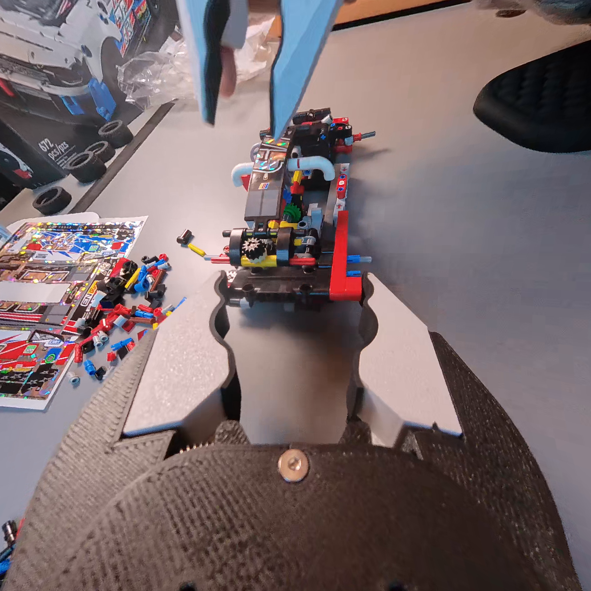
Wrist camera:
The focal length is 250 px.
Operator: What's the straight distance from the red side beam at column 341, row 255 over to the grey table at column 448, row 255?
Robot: 9.4 centimetres
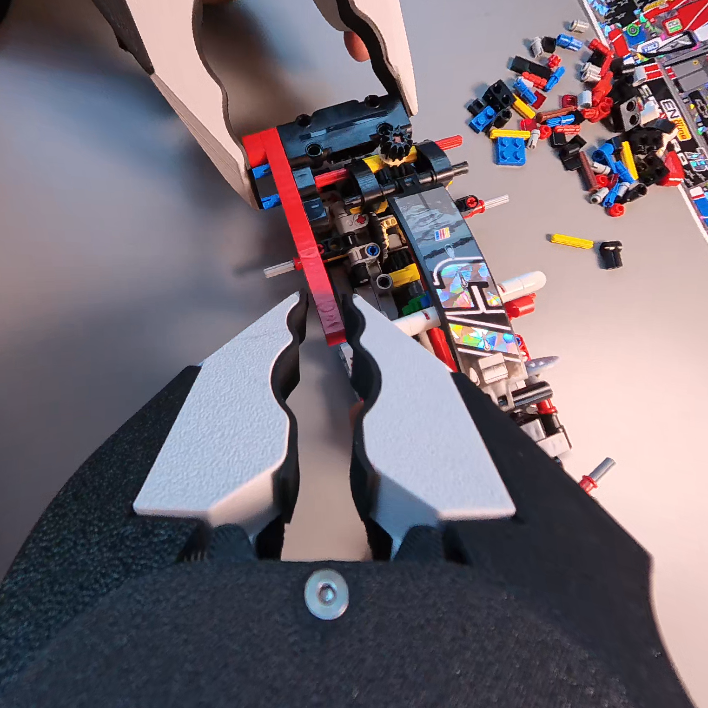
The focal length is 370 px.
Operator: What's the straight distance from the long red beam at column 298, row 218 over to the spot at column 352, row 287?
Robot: 4.5 centimetres
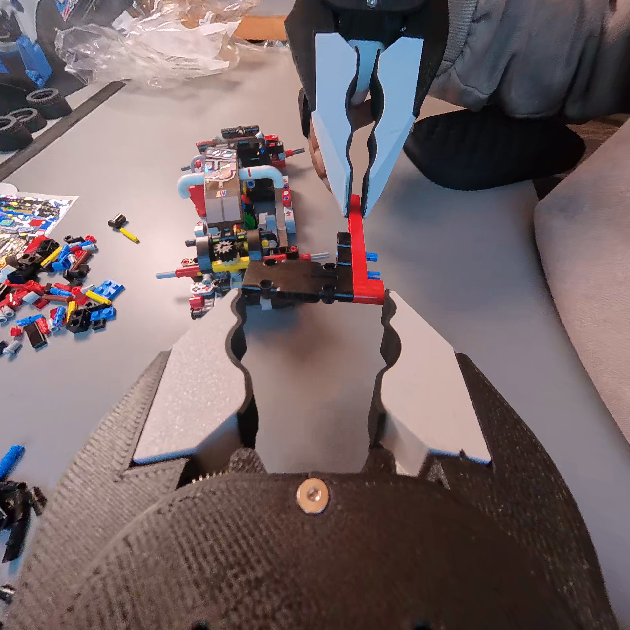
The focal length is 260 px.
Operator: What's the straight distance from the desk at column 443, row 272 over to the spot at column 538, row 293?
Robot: 7.2 centimetres
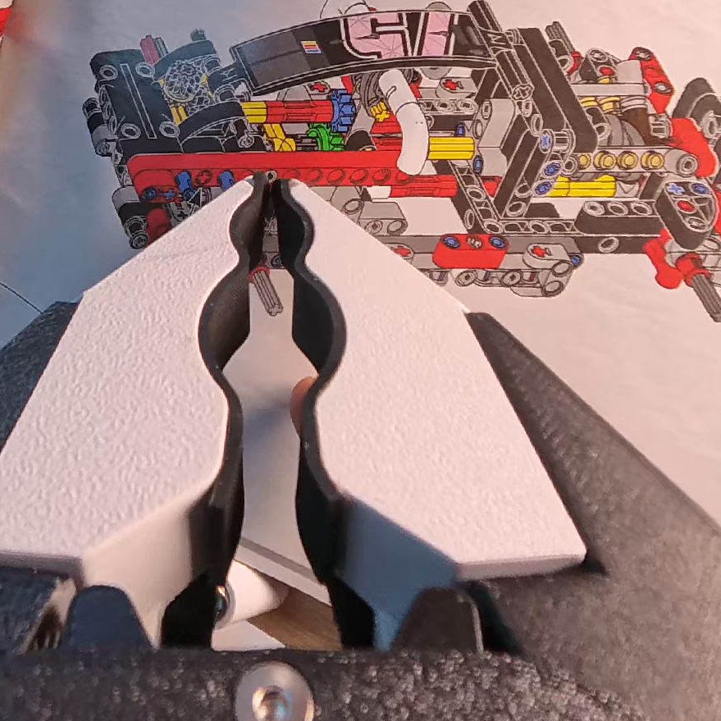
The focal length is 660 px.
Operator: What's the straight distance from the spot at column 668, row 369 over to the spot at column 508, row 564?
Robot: 10.0 centimetres
